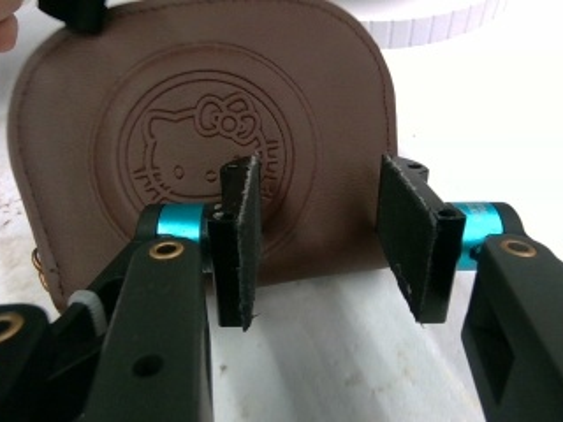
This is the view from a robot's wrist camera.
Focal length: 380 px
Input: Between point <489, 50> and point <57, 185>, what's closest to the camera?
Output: point <57, 185>
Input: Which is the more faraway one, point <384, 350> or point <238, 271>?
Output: point <384, 350>
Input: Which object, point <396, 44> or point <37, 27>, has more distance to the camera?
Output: point <37, 27>
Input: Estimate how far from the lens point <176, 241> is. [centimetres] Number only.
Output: 7.6
